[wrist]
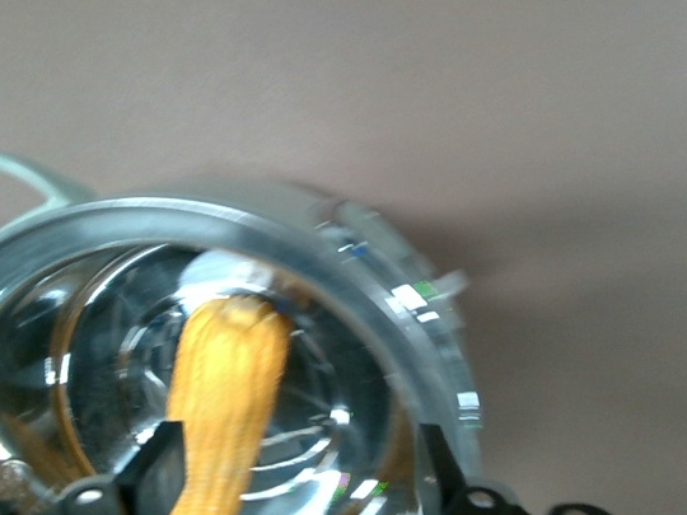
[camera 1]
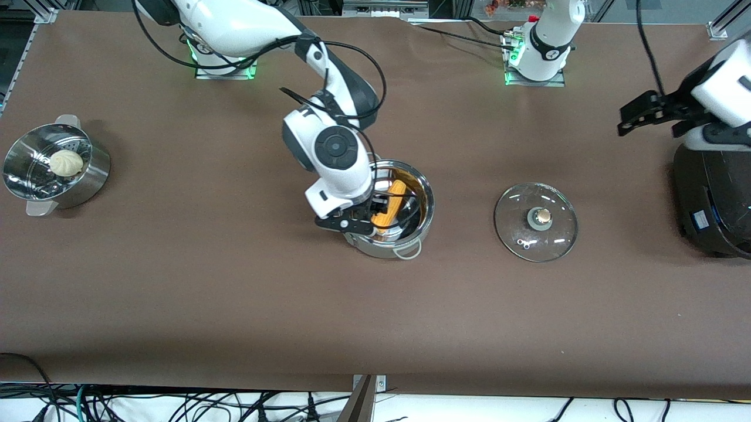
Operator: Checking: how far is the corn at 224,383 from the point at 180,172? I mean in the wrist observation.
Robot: 13.7 cm.
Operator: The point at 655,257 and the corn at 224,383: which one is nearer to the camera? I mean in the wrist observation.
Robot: The corn at 224,383.
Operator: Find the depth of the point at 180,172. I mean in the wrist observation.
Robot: 30.1 cm.
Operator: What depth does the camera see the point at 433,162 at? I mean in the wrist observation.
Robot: 29.6 cm.
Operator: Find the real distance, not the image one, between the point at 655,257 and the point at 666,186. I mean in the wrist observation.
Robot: 4.3 cm.
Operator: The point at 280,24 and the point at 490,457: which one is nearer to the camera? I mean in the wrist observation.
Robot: The point at 280,24.
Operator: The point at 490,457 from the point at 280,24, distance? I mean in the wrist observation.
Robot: 30.4 cm.
